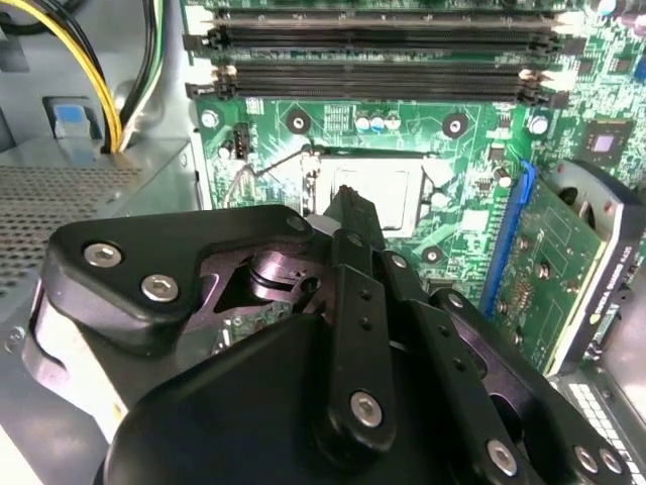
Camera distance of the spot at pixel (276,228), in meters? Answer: 0.108 m
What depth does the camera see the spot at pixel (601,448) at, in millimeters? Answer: 85 mm
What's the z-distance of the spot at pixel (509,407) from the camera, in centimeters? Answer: 10.0 cm
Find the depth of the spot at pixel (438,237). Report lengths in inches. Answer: 8.8 in
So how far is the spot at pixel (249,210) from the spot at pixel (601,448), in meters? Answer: 0.099 m
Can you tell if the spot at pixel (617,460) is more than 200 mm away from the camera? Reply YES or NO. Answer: NO
